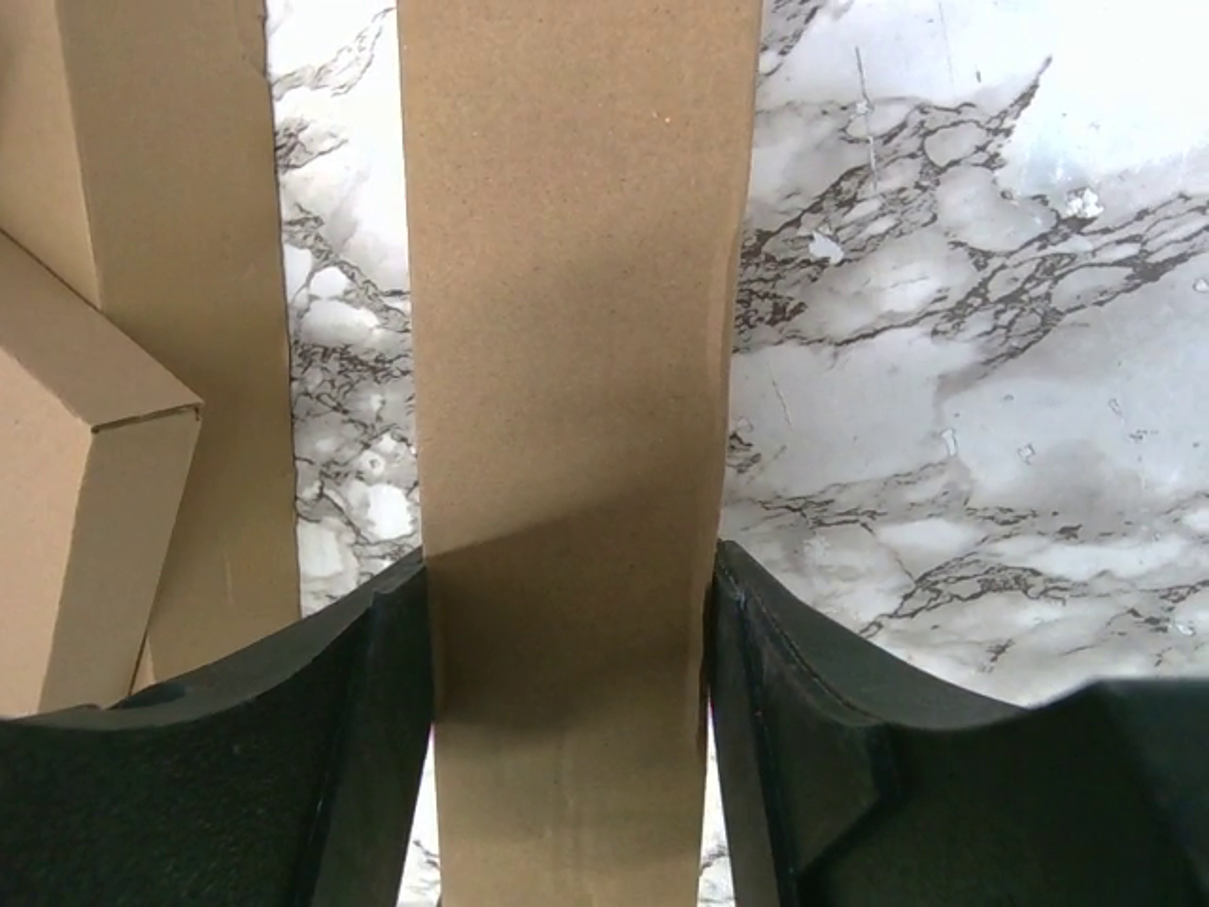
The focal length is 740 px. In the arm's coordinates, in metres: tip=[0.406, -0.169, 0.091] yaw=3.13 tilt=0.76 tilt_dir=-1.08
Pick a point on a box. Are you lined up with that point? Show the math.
Box: pixel (99, 426)
Where the gripper would land if it went straight down: (575, 555)
Error right in the image ≈ -0.117 m
Error up in the image ≈ 0.022 m
Image right, in the arm's axes = (cos(yaw), sin(yaw)) = (cos(3.13), sin(3.13)) = (-1.000, 0.012)
Image up, in the arm's axes = (-sin(yaw), cos(yaw)) = (-0.012, -1.000)
Move = error right · image right + error up · image up = -0.117 · (-1.000, 0.012) + 0.022 · (-0.012, -1.000) = (0.117, -0.023) m
Goal = tip + move = (0.406, -0.169) + (0.117, -0.023) = (0.523, -0.192) m
Length of the move = √(0.117² + (-0.023)²) = 0.119 m
Lined up (within 0.02 m)? 0.119 ≥ 0.02, so no
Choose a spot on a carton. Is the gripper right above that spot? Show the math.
Carton: pixel (577, 133)
Where the gripper would land if it went straight down: (575, 555)
Error right in the image ≈ 0.012 m
Error up in the image ≈ 0.075 m
Image right, in the arm's axes = (cos(yaw), sin(yaw)) = (cos(3.13), sin(3.13)) = (-1.000, 0.012)
Image up, in the arm's axes = (-sin(yaw), cos(yaw)) = (-0.012, -1.000)
Move = error right · image right + error up · image up = 0.012 · (-1.000, 0.012) + 0.075 · (-0.012, -1.000) = (-0.013, -0.075) m
Goal = tip + move = (0.406, -0.169) + (-0.013, -0.075) = (0.393, -0.244) m
Length of the move = √((-0.013)² + (-0.075)²) = 0.076 m
Lined up (within 0.02 m)? 0.076 ≥ 0.02, so no
